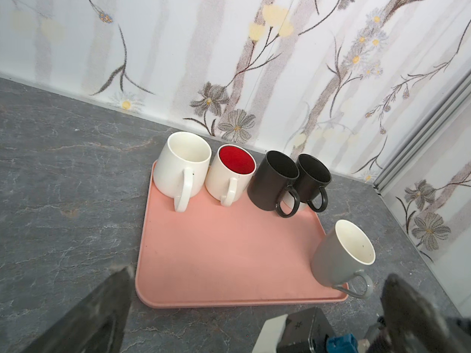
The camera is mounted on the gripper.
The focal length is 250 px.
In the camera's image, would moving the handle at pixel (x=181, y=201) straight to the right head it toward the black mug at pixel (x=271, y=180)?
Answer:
yes
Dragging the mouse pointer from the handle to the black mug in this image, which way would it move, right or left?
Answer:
right
